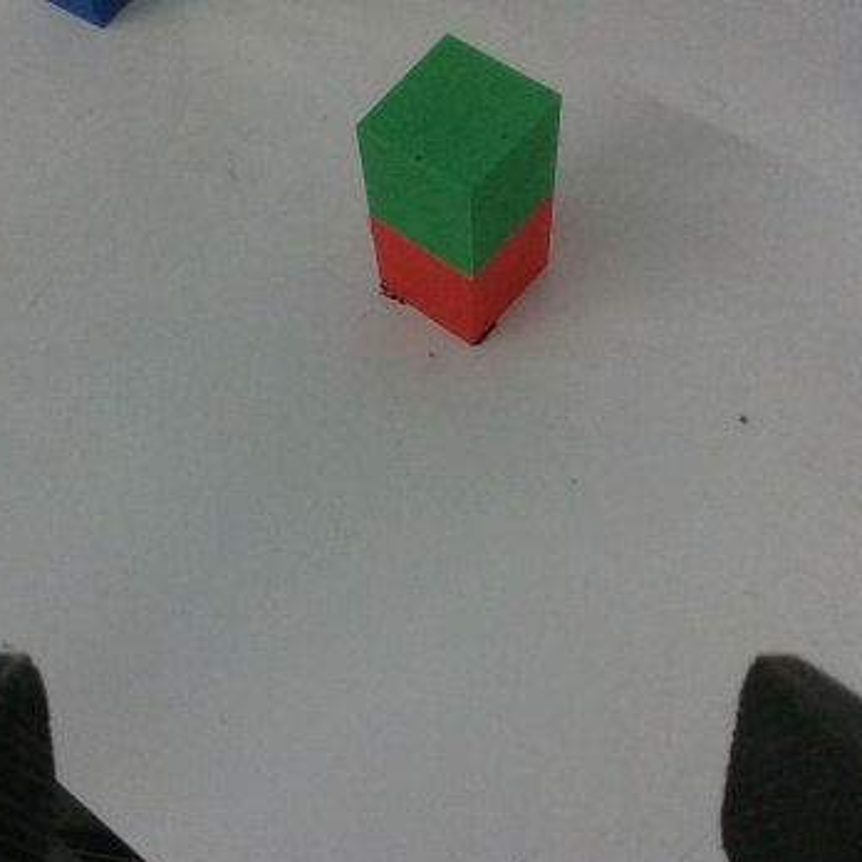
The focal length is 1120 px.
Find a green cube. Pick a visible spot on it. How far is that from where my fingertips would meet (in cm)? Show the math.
Where the fingertips would meet: at (389, 742), depth ≈ 11.9 cm
Green cube: at (457, 132), depth ≈ 37.7 cm
Forward = object depth − fingertip depth = 37.7 − 11.9 = 25.8 cm
Right of the fingertips ≈ 3.7 cm
Down from the fingertips ≈ -13.6 cm
Total distance = √(forward² + right² + down²) = √(25.8² + 3.7² + (-13.6)²) = 29.4 cm
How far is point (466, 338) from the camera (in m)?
0.455
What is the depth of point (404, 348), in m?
0.462
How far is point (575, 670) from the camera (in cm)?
39.8
